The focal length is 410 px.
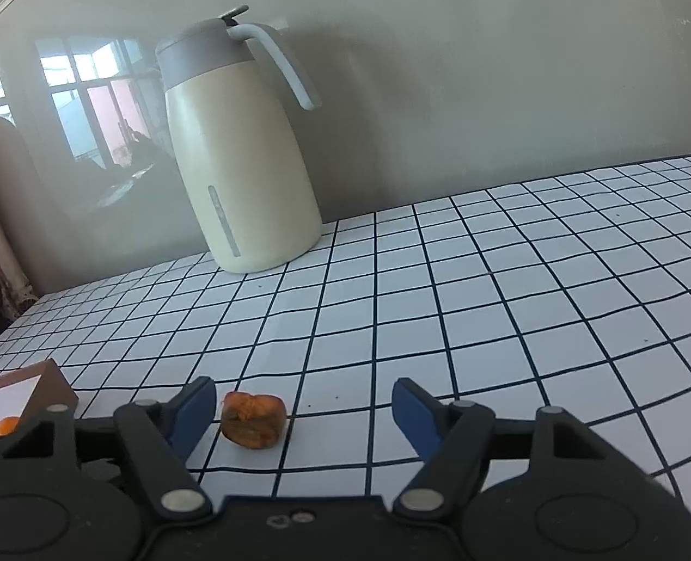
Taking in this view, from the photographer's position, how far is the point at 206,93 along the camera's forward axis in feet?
1.152

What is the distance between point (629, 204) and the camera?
0.346 meters

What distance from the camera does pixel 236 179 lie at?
384 mm

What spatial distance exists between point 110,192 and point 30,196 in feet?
0.654

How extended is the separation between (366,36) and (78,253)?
58.1cm

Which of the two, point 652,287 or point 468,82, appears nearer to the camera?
point 652,287

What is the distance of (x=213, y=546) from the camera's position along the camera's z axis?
0.045 m

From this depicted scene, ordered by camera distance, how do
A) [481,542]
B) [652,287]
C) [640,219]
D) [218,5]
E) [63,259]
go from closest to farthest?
1. [481,542]
2. [652,287]
3. [640,219]
4. [218,5]
5. [63,259]

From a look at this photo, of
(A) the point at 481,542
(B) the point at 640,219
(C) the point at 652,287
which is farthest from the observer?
(B) the point at 640,219

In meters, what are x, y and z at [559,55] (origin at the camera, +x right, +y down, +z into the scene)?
(0.283, -0.288, 0.413)

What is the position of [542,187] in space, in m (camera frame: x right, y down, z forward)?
(0.237, -0.110, 0.437)

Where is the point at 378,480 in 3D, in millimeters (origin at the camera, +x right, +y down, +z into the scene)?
(17, 95, 176)

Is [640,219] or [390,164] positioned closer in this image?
[640,219]

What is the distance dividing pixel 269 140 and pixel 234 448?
295mm

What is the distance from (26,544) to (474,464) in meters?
0.076

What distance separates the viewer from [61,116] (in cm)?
48.9

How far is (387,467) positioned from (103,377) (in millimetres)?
275

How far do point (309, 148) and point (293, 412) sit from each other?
0.364 metres

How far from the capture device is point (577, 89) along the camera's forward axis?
429 millimetres

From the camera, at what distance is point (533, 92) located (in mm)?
440

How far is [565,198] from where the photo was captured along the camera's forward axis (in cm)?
39.6

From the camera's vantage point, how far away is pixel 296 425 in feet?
0.732

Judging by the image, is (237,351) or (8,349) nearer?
(237,351)
